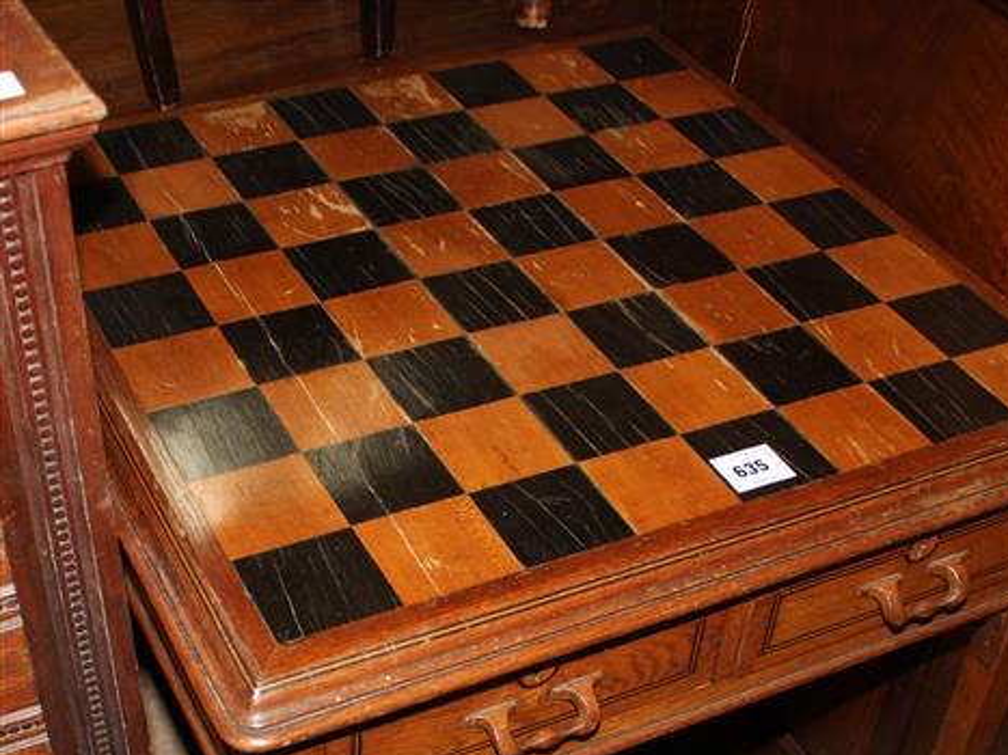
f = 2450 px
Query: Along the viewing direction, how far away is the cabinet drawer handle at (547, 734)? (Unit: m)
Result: 1.29 meters
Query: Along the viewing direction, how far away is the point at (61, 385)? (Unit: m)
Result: 1.14 meters
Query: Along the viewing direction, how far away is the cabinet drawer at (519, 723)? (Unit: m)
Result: 1.28 meters
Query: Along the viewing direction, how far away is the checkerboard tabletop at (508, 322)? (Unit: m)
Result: 1.37 meters
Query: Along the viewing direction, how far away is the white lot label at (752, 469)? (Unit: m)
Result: 1.30 meters
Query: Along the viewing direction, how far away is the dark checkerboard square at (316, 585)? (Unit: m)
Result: 1.21 meters
